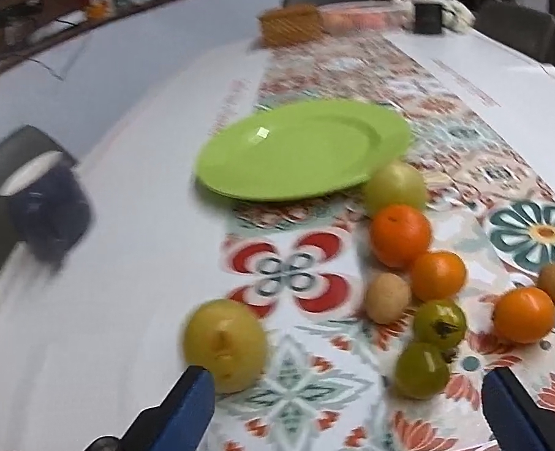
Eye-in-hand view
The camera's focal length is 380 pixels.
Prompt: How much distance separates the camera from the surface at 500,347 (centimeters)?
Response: 17.5

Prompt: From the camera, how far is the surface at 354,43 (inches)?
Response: 33.2

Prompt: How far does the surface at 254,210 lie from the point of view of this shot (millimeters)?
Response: 328

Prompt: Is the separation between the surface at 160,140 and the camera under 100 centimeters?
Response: Yes

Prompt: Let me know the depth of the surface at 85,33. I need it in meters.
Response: 1.258

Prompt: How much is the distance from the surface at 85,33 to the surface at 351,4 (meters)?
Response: 1.042

